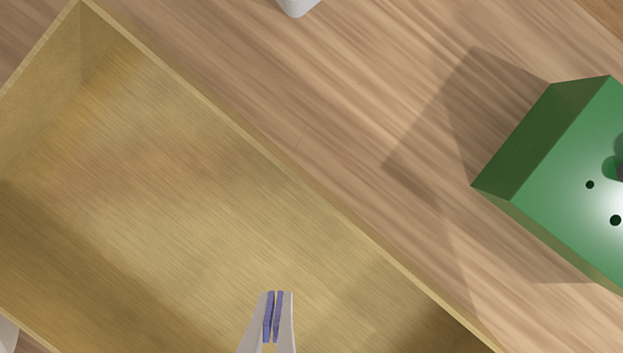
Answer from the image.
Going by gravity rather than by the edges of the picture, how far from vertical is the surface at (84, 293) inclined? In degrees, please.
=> Approximately 0 degrees
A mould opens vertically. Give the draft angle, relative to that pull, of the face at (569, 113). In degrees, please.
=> Approximately 0 degrees
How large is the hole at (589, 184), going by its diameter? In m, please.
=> Approximately 0.005 m
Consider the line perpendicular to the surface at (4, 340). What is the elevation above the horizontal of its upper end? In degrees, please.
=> Approximately 9 degrees
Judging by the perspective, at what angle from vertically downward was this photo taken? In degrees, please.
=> Approximately 7 degrees
